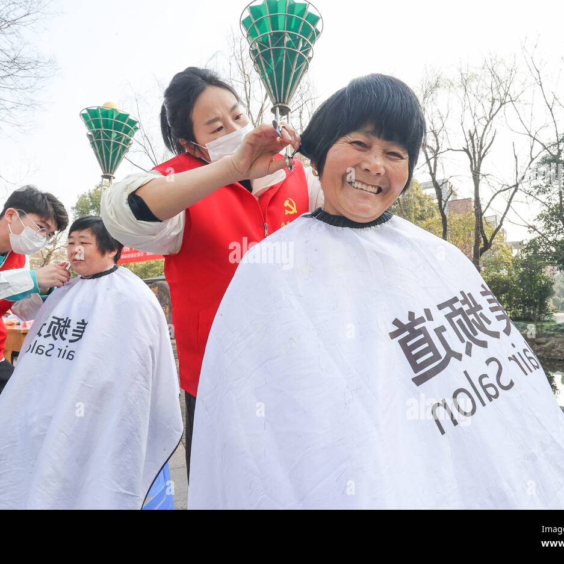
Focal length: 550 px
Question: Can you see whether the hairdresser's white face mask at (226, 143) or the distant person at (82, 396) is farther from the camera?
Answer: The distant person.

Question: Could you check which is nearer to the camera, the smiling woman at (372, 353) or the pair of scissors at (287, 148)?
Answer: The smiling woman.

